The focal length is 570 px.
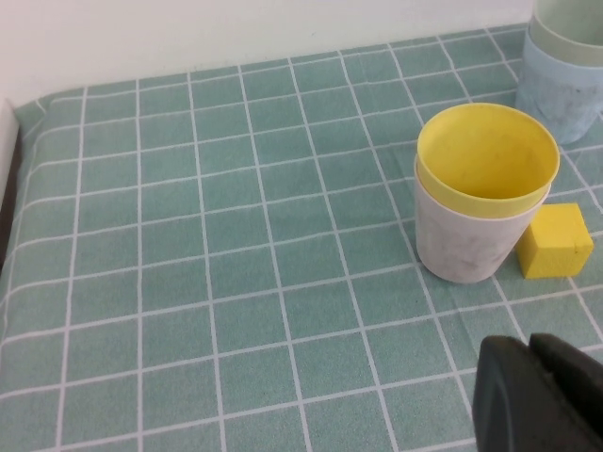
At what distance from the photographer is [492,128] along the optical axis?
35.7 cm

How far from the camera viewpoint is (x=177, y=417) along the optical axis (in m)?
0.35

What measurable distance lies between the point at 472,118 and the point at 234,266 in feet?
0.63

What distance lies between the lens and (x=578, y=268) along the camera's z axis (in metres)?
0.39

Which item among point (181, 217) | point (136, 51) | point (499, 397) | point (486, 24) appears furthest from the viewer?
point (486, 24)

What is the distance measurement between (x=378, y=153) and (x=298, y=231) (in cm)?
10.6

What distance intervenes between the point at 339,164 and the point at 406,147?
6.0 centimetres

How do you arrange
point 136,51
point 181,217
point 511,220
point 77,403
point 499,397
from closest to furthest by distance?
1. point 499,397
2. point 511,220
3. point 77,403
4. point 181,217
5. point 136,51

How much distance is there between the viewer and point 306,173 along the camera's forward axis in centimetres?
47.3

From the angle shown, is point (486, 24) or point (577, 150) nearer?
point (577, 150)

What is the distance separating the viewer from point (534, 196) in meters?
0.31

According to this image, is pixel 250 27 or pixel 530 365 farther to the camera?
pixel 250 27

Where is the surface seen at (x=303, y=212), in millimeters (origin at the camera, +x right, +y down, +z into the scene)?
(0, -16, 447)

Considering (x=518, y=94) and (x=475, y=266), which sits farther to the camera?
(x=518, y=94)

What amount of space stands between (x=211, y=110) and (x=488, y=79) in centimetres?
26.0

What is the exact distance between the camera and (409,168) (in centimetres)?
47.1

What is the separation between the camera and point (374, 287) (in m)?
0.40

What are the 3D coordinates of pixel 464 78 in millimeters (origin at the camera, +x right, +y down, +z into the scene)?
(150, -146, 541)

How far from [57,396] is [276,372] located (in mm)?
137

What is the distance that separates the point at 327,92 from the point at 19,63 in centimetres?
28.6

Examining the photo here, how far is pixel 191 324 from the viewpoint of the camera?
1.275ft

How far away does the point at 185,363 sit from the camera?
1.216 feet

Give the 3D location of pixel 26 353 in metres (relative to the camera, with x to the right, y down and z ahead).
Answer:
(-0.183, 0.080, 0.381)
